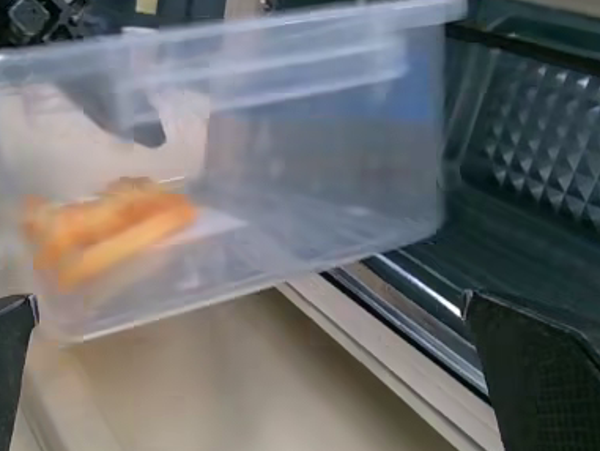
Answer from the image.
farther one between the spot at pixel (473, 188) and the spot at pixel (362, 325): The spot at pixel (473, 188)
nearest to cam (the spot at pixel (556, 229)|the spot at pixel (528, 432)): The spot at pixel (528, 432)
the spot at pixel (237, 2) z-depth: 12.9 in
the spot at pixel (548, 207)/the spot at pixel (334, 447) closer to camera: The spot at pixel (334, 447)
